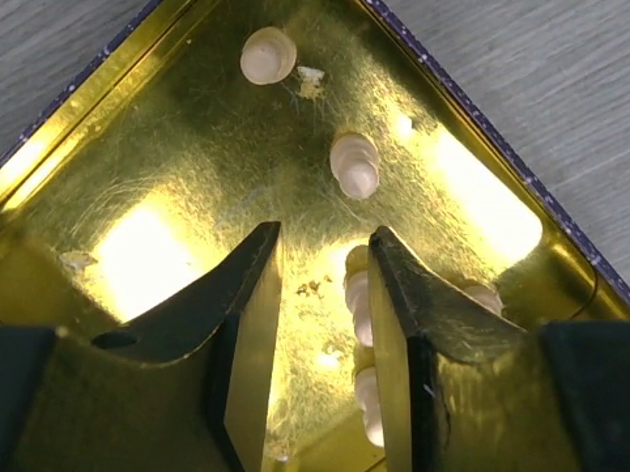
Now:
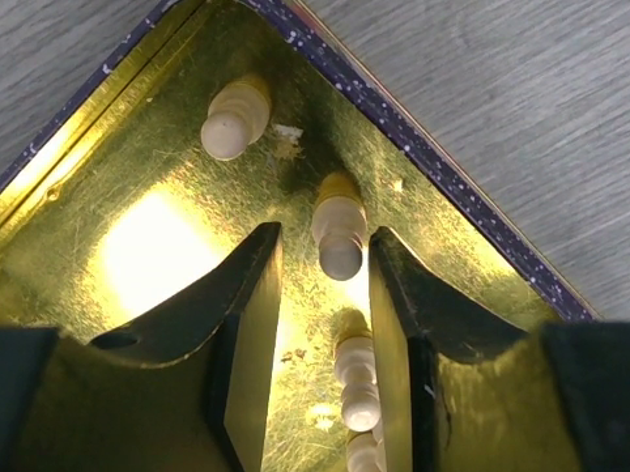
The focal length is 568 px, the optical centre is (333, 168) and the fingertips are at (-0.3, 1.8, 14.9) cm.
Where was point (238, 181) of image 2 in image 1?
[265, 118]
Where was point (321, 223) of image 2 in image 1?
[341, 152]
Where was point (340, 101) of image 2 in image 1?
[358, 46]
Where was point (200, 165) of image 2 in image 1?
[231, 102]
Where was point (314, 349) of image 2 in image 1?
[327, 282]
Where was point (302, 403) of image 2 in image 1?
[314, 335]
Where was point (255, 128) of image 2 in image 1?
[287, 60]
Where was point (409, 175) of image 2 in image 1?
[418, 117]
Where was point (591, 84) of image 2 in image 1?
[577, 39]
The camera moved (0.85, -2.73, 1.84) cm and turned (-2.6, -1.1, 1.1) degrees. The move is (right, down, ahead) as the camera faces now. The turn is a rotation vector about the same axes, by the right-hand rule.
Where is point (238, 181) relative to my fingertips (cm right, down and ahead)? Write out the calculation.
Same point in image 1: (265, 118)
Lens distortion: small
Corrected for the turn = (265, 118) rotated by (2.6, 1.1, -1.1) degrees = (275, 93)
Parallax in y = 93 - 181 = -88 px
Pixels from centre = 93 - 168 = -75 px
Depth = (focal length * move down - pixels from centre * move ahead) / parallax = (568 * (-2.73) - (-75) * 1.84) / (-88) = (-1550.64 - (-138)) / (-88) = -1412.64 / (-88) = 16.1 cm
Right of the camera = (x - centre x) * depth / focal length = (238 - 333) * 16.1 / 568 = -2.7 cm
Down from the camera = (y - centre y) * depth / focal length = (181 - 168) * 16.1 / 568 = 0.4 cm
Offset = (right, down, depth) - fingertips = (-2.7, 0.4, 16.1) - (-0.3, 1.8, 14.9) = (-2.4, -1.4, 1.2) cm
Is that point where the fingertips would close? no
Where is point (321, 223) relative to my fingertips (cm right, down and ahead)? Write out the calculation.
Same point in image 1: (341, 152)
Lens distortion: small
Corrected for the turn = (341, 152) rotated by (2.6, 1.1, -1.1) degrees = (351, 126)
Parallax in y = 126 - 223 = -97 px
Pixels from centre = 126 - 168 = -42 px
Depth = (focal length * move down - pixels from centre * move ahead) / parallax = (568 * (-2.73) - (-42) * 1.84) / (-97) = (-1550.64 - (-77.28)) / (-97) = -1473.36 / (-97) = 15.2 cm
Right of the camera = (x - centre x) * depth / focal length = (321 - 333) * 15.2 / 568 = -0.3 cm
Down from the camera = (y - centre y) * depth / focal length = (223 - 168) * 15.2 / 568 = 1.5 cm
Offset = (right, down, depth) - fingertips = (-0.3, 1.5, 15.2) - (-0.3, 1.8, 14.9) = (0.0, -0.3, 0.3) cm
Is that point where the fingertips would close? yes
